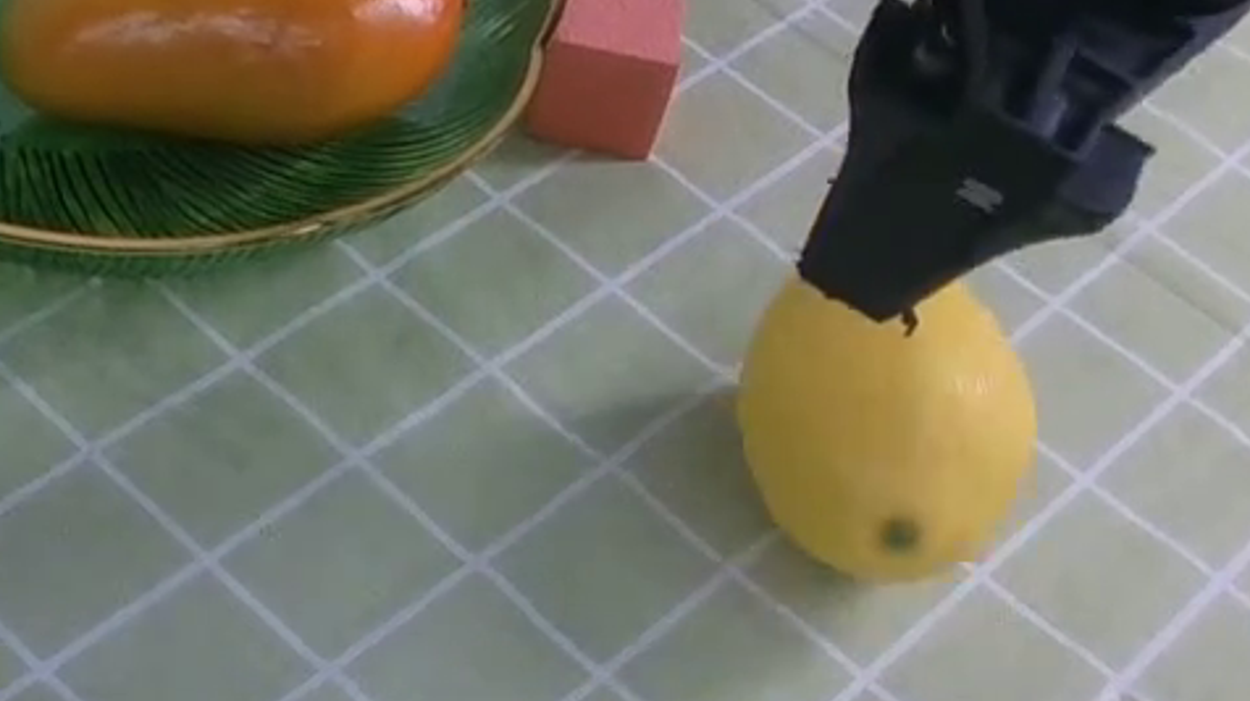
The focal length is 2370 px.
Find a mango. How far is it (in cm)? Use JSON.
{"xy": [214, 19], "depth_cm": 56.7}
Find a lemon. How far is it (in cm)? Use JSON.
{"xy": [881, 405], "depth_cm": 51.5}
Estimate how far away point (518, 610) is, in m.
0.559
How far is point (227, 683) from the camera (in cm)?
52.6
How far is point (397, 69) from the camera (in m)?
0.580
